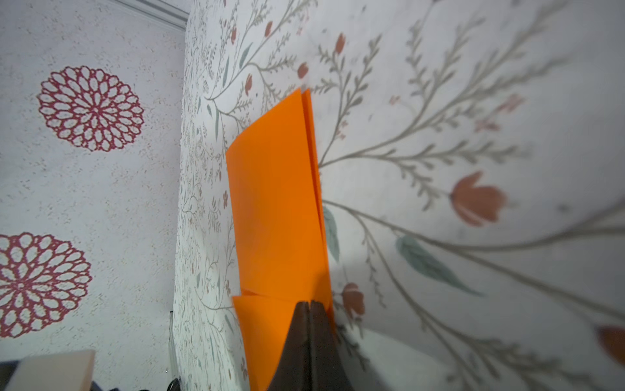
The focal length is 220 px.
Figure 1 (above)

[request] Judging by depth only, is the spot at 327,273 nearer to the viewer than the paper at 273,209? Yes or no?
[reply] yes
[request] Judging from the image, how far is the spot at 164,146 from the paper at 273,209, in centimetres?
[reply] 58.0 cm
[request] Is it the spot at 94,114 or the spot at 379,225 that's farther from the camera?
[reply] the spot at 94,114
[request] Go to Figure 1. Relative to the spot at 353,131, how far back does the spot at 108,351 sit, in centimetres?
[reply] 46.4 cm
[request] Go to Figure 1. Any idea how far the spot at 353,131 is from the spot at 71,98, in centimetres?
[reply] 66.7 cm
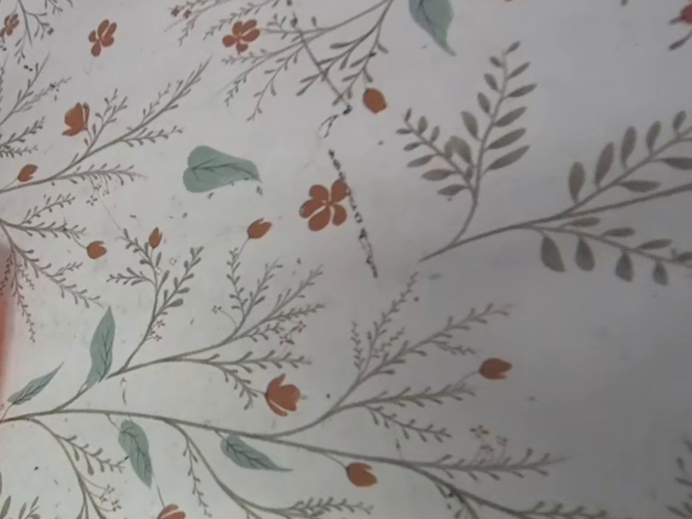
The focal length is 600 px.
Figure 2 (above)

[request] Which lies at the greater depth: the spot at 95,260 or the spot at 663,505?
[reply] the spot at 95,260
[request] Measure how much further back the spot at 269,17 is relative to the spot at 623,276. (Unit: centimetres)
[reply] 5.9 cm
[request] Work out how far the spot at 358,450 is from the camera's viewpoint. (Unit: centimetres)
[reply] 17.5 cm
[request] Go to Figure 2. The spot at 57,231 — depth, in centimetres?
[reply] 23.0 cm
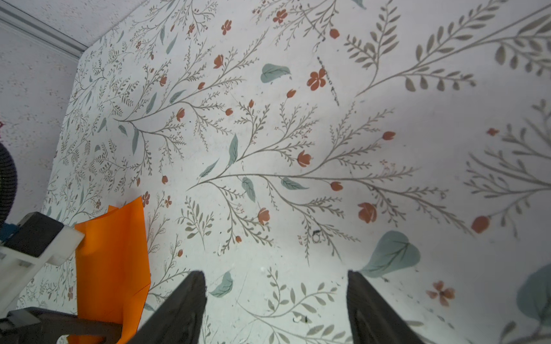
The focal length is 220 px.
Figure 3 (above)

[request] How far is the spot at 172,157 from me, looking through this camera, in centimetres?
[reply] 25.1 cm
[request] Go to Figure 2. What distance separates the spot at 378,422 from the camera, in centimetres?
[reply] 17.7 cm
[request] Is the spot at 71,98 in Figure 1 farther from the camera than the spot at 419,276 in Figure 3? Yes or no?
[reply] yes
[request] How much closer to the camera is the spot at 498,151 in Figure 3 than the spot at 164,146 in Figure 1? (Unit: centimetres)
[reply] 46.1 cm
